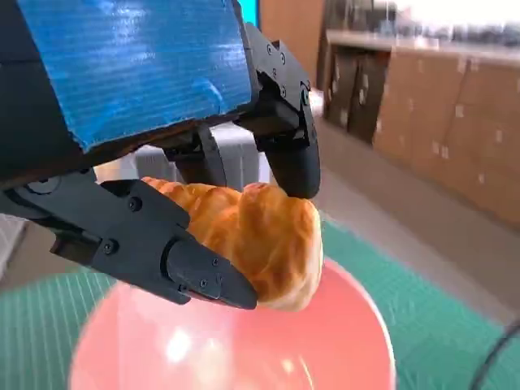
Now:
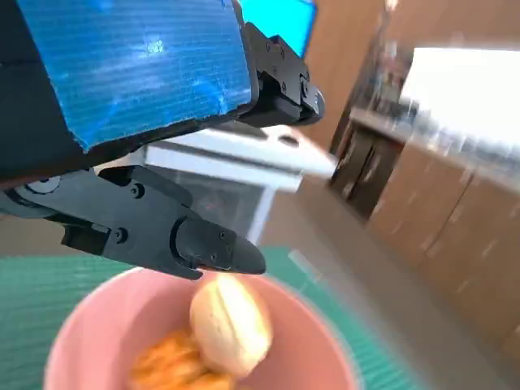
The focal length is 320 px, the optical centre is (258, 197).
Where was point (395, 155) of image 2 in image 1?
[383, 67]
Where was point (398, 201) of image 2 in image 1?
[398, 113]
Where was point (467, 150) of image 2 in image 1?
[459, 39]
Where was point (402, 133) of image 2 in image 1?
[386, 41]
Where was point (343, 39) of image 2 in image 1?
out of view
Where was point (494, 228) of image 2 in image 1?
[502, 111]
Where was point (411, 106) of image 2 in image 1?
[388, 8]
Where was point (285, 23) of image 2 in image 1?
out of view
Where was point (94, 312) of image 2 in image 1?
[106, 319]
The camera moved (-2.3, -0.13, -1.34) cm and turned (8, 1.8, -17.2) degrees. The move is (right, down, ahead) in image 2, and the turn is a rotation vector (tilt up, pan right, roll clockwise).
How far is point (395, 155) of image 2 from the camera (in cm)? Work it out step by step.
Same point in image 1: (383, 67)
Lens distortion: small
Corrected for the turn = (383, 67) rotated by (-8, -1.8, 17.2) degrees = (392, 156)
Disparity in x = 392 - 395 = -3 px, too small to triangulate
Depth by eye: about 295.2 cm
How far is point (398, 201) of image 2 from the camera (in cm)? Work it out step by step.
Same point in image 1: (398, 113)
Lens distortion: small
Corrected for the turn = (398, 113) rotated by (-8, -1.8, 17.2) degrees = (395, 201)
Disparity in x = 395 - 398 = -3 px, too small to triangulate
Depth by eye: about 280.1 cm
